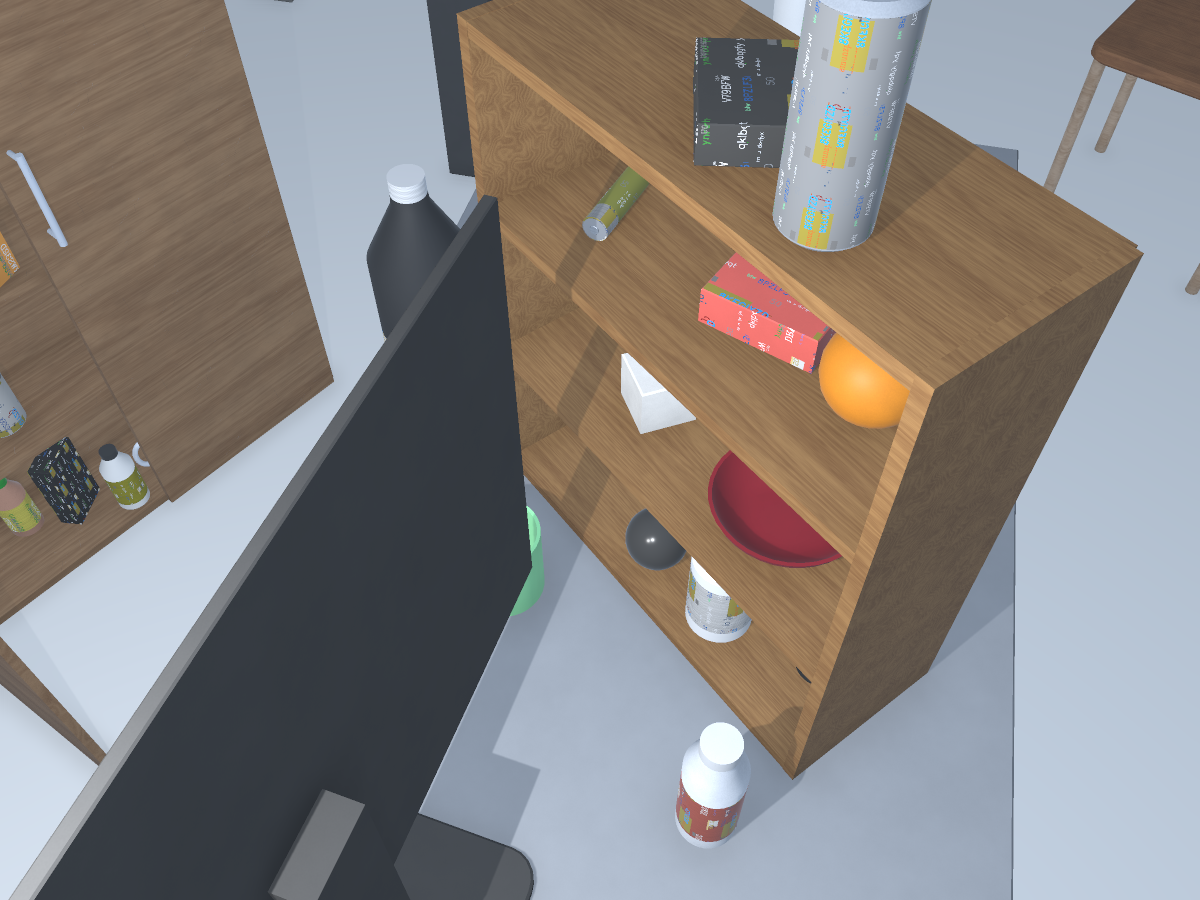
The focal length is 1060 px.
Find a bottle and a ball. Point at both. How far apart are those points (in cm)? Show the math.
Bottle: at (712, 786), depth: about 72.8 cm
Ball: at (652, 543), depth: about 91.3 cm
Offset across the image: about 15.4 cm
Depth offset = 91.3 - 72.8 = 18.5 cm
Straight-line distance = sqrt(offset across the image^2 + depth offset^2) = sqrt(15.4^2 + 18.5^2) = 24.1 cm
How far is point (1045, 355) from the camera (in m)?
0.55
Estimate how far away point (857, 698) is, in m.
0.80
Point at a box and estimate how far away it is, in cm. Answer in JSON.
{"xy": [741, 100], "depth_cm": 58.1}
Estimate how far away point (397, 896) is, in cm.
64.8
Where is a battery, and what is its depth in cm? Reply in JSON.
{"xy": [614, 205], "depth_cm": 77.3}
